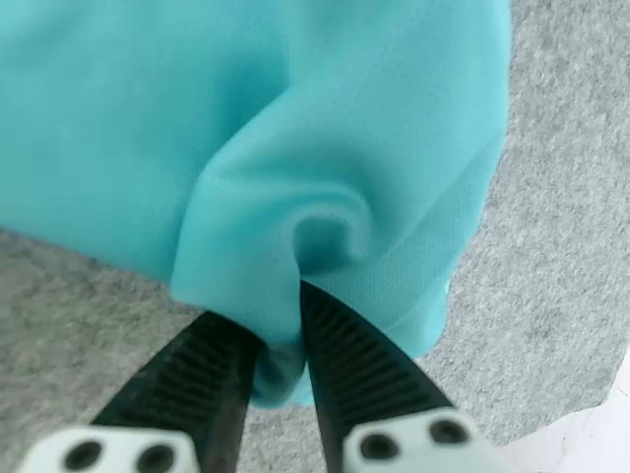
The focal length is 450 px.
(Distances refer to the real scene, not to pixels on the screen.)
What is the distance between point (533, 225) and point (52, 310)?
0.189m

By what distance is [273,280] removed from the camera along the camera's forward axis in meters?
0.118

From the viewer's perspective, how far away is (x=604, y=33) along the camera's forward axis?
186mm

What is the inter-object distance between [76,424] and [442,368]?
0.147m

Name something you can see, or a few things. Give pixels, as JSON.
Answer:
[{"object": "teal shirt", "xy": [296, 148]}]

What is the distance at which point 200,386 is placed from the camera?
0.298 feet

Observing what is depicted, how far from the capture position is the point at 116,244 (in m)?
0.105

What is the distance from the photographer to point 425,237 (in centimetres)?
14.0

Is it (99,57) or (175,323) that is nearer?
(99,57)

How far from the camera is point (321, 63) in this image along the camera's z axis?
11.0 cm

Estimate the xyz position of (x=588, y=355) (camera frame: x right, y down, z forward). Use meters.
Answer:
(0.177, 0.079, 0.285)

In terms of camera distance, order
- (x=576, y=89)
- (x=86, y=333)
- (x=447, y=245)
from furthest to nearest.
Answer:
(x=576, y=89) > (x=447, y=245) > (x=86, y=333)

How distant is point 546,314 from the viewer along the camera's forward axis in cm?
23.8

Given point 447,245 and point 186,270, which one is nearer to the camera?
point 186,270

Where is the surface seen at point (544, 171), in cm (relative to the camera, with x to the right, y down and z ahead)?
(10.1, -2.5, 19.4)

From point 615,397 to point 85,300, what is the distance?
39.0 cm

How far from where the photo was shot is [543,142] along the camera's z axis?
0.187m
